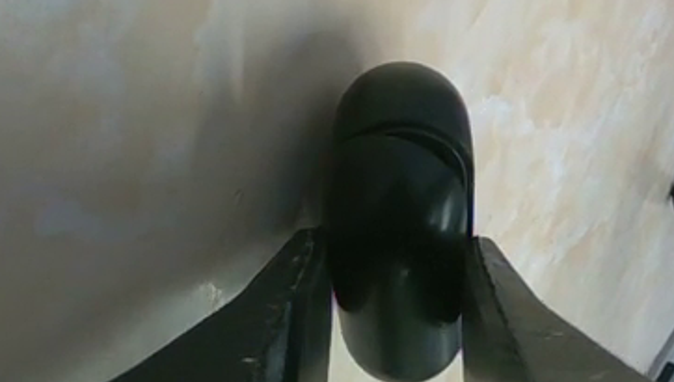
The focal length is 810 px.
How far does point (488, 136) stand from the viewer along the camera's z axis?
0.710 ft

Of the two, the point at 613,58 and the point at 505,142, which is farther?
the point at 613,58

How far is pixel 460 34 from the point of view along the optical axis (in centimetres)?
18.2

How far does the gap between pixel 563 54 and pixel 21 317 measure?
18.1 centimetres

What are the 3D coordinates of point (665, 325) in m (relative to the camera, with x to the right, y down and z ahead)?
(0.270, 0.110, 0.646)

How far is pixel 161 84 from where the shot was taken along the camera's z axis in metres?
0.12

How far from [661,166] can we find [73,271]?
1.199 ft

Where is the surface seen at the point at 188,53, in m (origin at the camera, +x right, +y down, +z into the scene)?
(-0.021, -0.020, 0.118)

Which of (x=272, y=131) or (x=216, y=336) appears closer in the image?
(x=216, y=336)

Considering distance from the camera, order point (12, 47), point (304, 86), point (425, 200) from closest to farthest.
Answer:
point (12, 47), point (425, 200), point (304, 86)

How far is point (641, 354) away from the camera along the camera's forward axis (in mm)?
586

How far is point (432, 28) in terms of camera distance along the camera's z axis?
172 millimetres

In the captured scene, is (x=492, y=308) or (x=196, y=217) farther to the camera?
(x=196, y=217)

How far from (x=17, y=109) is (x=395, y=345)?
0.07 m

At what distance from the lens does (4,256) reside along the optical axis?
106mm

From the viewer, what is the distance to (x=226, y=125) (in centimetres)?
13.0

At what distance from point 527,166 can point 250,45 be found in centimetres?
14.4

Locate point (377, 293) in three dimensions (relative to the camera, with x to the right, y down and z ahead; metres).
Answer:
(0.007, 0.016, 0.128)

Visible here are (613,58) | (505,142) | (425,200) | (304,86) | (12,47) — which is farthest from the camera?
(613,58)

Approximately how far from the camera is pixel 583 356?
0.09 metres

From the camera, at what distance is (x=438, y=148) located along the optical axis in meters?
0.13

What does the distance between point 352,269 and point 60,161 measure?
0.154 feet

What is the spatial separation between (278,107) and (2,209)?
2.01 inches
